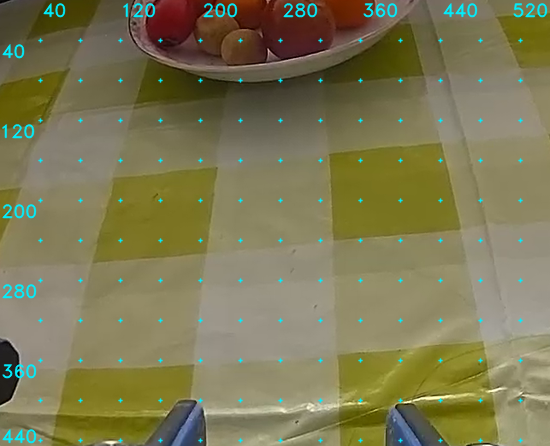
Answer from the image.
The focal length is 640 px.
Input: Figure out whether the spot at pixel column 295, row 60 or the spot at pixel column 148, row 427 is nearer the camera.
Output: spot at pixel column 148, row 427
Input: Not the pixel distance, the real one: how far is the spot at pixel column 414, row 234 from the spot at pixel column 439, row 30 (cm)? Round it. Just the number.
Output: 16
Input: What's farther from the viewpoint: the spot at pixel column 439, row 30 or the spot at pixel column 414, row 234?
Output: spot at pixel column 439, row 30
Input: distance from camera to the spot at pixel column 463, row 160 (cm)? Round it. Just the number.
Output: 29
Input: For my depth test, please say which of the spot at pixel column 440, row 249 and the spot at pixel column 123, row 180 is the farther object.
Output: spot at pixel column 123, row 180
